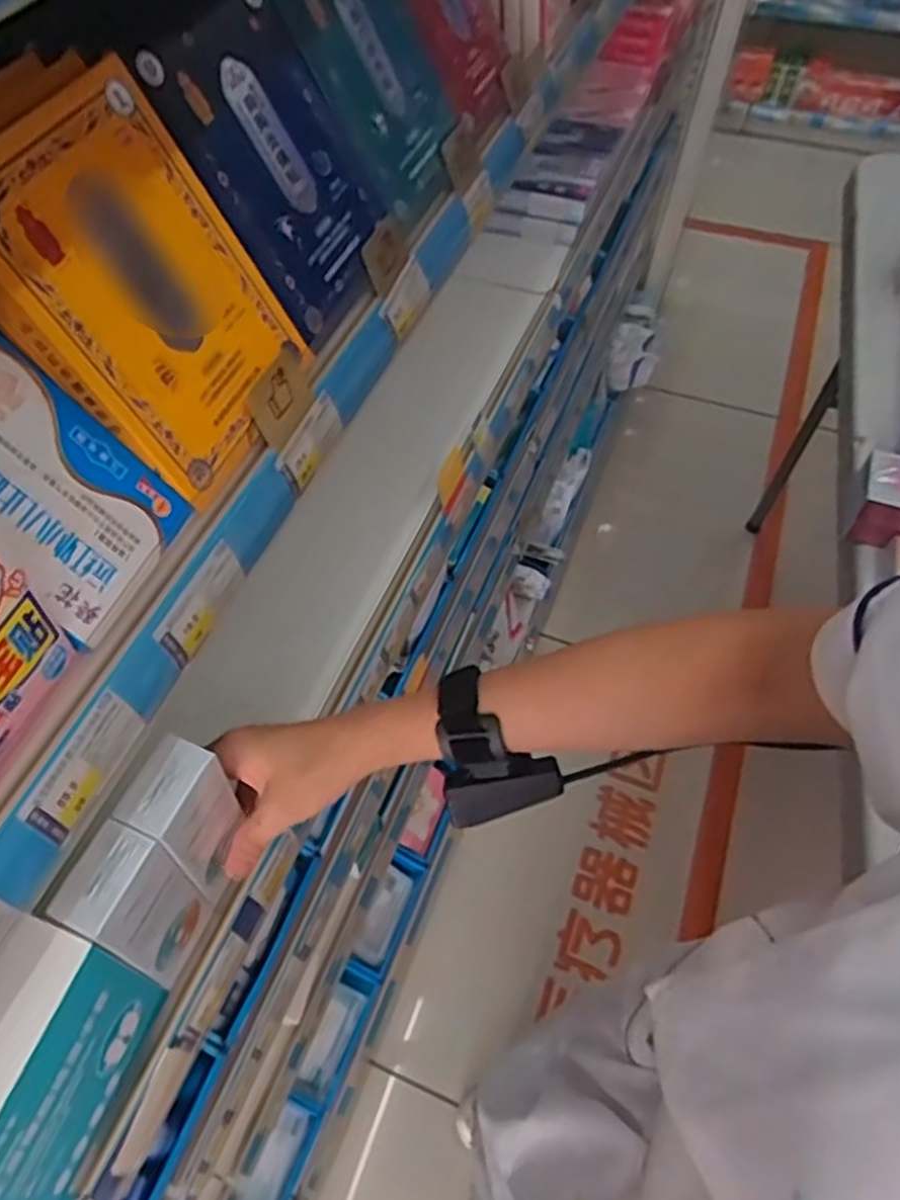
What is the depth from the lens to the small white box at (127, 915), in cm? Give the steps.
Edge pixels: (74, 864), (198, 937)
True span across the line of sight ≈ 7.9 cm
Apparent span = sqrt((198 - 74)^2 + (937 - 864)^2) = 144 px
Focal length ≈ 790 px
Distance from the camera = focal length * true span / apparent span = 790 * 7.9 / 144 = 43.3 cm
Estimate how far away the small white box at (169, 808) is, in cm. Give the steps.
Edge pixels: (120, 797), (224, 886)
True span across the line of sight ≈ 7.7 cm
Apparent span = sqrt((224 - 120)^2 + (886 - 797)^2) = 137 px
Distance from the camera = focal length * true span / apparent span = 790 * 7.7 / 137 = 44.4 cm
